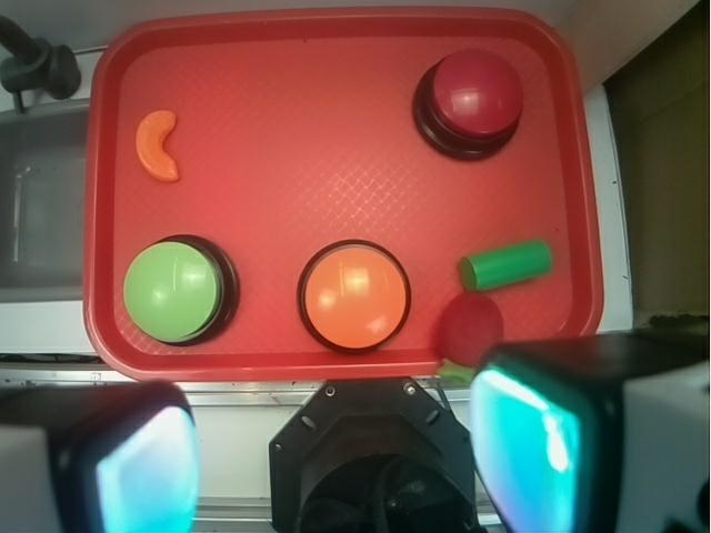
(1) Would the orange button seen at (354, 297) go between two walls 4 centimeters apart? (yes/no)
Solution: No.
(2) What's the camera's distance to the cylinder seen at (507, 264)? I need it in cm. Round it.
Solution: Approximately 28 centimeters.
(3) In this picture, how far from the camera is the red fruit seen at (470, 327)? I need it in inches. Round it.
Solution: Approximately 10 inches.
